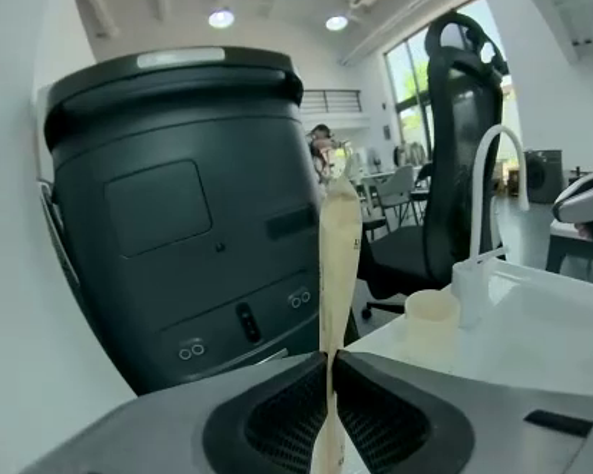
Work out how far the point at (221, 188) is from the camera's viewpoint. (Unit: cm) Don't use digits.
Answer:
thirty-six centimetres
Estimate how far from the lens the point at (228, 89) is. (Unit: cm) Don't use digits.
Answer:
thirty-four centimetres
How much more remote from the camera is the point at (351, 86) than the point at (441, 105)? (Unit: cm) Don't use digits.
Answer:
five hundred twenty-two centimetres
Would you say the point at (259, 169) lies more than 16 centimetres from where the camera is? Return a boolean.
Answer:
true
